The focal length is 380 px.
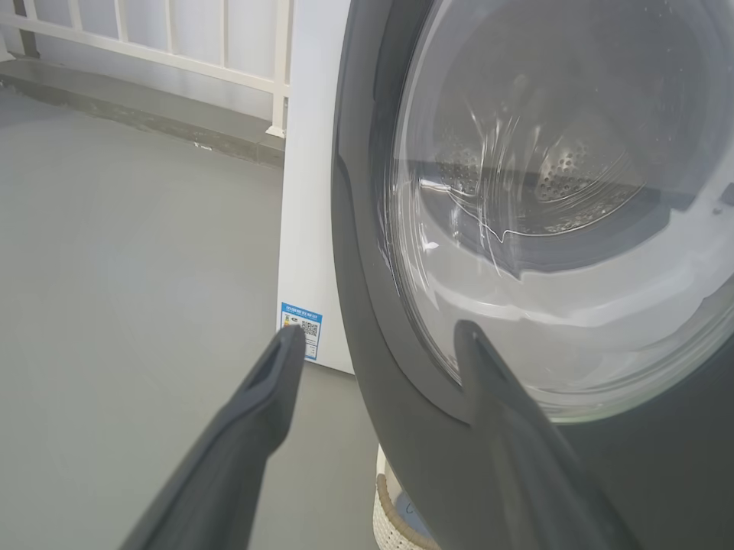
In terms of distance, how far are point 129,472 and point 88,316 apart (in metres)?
0.29

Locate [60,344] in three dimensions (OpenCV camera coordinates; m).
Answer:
(-0.459, 0.103, 0.580)

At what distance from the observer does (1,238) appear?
722 millimetres

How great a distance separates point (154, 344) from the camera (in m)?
0.61

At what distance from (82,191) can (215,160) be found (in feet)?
1.20

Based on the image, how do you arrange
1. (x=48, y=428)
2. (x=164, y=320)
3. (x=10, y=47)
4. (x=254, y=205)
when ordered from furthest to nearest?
1. (x=10, y=47)
2. (x=254, y=205)
3. (x=164, y=320)
4. (x=48, y=428)

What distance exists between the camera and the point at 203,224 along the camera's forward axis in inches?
35.35

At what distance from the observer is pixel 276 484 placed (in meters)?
0.49

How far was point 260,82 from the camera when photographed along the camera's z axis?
1181 mm

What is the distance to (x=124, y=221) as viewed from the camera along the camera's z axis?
84.1 cm

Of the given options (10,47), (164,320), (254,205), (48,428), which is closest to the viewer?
(48,428)

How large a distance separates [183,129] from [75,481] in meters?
1.07

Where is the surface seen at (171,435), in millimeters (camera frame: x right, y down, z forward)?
(-256, 211, 509)

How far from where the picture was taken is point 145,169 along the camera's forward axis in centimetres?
104.3

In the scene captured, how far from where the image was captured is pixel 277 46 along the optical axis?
111.3 cm

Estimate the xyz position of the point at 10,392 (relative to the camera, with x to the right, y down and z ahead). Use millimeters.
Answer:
(-471, 155, 509)

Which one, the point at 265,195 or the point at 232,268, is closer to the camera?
the point at 232,268

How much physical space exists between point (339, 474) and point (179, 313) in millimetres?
386

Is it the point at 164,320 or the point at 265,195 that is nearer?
the point at 164,320

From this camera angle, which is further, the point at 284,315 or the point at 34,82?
the point at 34,82

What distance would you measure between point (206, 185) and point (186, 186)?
0.05 metres

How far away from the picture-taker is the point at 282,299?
550mm

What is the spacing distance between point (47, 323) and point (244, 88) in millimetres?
963
